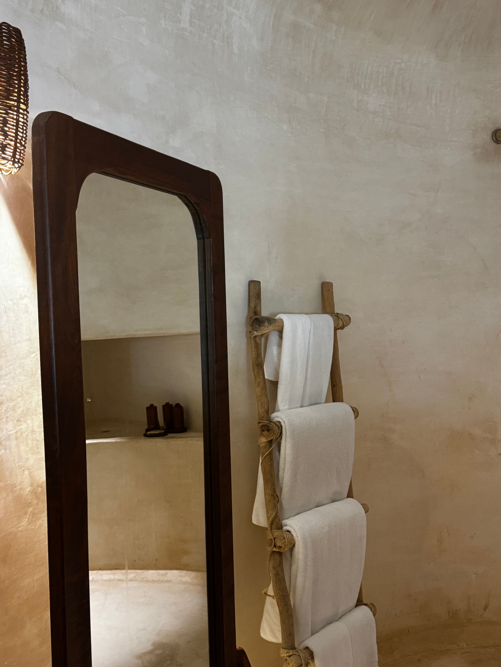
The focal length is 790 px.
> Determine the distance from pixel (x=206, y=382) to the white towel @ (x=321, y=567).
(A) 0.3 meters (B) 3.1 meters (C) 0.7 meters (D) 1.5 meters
C
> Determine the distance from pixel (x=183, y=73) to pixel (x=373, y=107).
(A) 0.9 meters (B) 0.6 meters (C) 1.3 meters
A
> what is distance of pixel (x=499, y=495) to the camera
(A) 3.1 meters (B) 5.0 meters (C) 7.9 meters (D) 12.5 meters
A
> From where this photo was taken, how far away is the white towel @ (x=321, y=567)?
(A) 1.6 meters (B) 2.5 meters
B
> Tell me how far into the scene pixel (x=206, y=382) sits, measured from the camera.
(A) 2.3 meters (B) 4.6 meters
A
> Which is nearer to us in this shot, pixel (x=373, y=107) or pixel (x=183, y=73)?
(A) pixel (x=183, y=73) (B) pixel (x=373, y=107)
A
